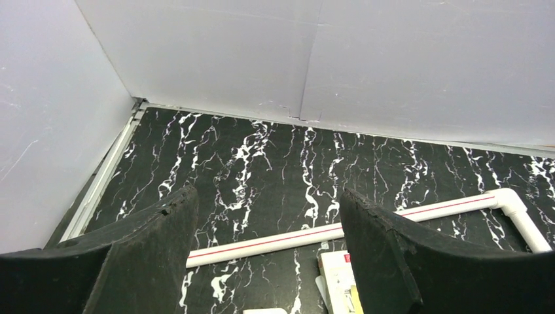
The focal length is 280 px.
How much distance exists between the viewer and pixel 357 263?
11.9cm

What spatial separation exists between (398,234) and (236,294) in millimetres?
416

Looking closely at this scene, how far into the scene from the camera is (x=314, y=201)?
528 millimetres

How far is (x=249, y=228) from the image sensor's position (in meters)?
0.499

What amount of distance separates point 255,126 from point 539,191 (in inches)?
22.75

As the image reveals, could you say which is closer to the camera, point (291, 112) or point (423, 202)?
point (423, 202)

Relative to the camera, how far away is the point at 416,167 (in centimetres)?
57.0

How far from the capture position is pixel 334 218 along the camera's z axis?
51.1 centimetres

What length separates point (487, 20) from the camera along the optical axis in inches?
15.79

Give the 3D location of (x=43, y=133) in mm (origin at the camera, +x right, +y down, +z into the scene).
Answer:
(-382, -44, 466)

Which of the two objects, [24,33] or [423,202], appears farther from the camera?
[423,202]

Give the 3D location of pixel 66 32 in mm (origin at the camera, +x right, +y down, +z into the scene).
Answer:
(-344, -213, 466)

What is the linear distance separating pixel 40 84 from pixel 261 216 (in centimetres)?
41.6

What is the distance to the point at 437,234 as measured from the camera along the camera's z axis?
0.280 ft

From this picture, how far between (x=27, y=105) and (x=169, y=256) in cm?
47.8

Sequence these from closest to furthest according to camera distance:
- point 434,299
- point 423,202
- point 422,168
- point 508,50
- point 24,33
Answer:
point 434,299, point 24,33, point 508,50, point 423,202, point 422,168

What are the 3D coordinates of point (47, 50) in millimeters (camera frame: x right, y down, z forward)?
(-353, -173, 439)

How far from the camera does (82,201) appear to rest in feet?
1.790

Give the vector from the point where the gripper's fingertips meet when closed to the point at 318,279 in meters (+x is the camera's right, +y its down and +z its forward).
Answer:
(0.076, 0.174, 0.303)

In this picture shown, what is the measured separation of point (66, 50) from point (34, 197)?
0.840ft

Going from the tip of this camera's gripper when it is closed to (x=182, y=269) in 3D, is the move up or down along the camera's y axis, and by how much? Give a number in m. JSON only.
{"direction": "down", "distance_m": 0.031}

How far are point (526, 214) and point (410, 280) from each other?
0.587 meters

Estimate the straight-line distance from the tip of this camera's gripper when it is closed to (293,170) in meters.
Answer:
0.416

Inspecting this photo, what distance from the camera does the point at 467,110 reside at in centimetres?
54.5

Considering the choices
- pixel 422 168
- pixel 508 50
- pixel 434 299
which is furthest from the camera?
pixel 422 168

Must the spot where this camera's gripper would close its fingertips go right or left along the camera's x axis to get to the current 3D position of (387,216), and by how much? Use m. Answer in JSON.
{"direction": "right", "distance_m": 0.043}
